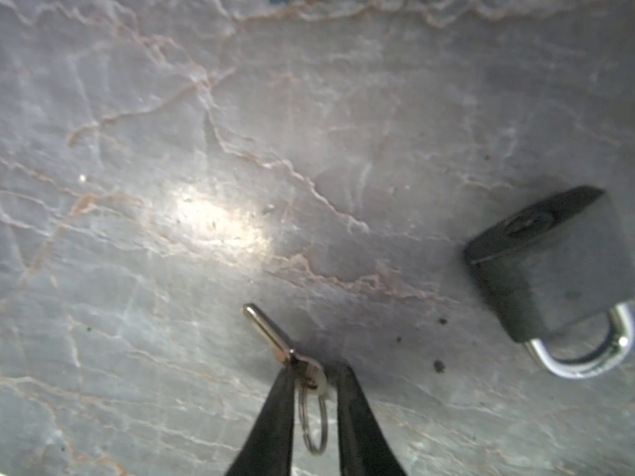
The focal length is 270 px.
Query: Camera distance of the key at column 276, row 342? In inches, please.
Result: Looks like 3.7 in.
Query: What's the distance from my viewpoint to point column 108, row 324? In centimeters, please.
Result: Roughly 9.8 cm from the viewpoint.
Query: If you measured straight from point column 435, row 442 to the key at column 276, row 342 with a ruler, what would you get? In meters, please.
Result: Looks like 0.072 m.
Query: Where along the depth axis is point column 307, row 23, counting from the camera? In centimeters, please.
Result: The depth is 6.2 cm.
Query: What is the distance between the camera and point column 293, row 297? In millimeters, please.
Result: Looks like 88 mm.
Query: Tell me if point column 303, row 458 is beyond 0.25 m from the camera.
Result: no
